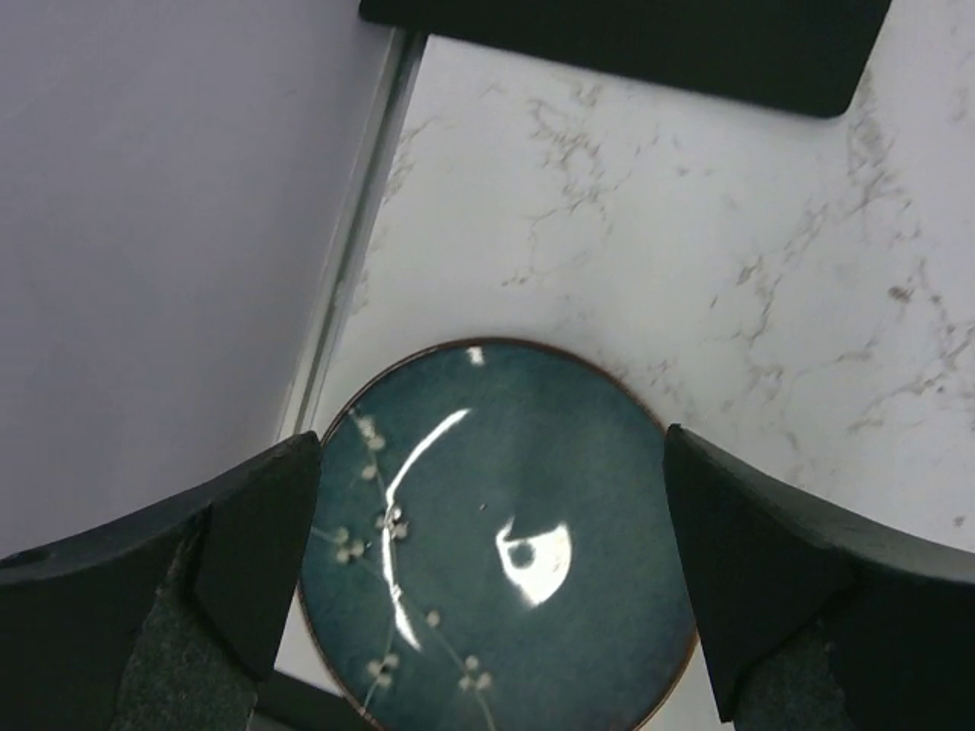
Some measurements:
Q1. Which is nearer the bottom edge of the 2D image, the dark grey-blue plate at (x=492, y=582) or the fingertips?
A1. the dark grey-blue plate at (x=492, y=582)

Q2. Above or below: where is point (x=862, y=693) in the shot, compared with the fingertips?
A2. below

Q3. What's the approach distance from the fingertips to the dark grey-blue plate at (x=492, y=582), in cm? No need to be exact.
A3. 3

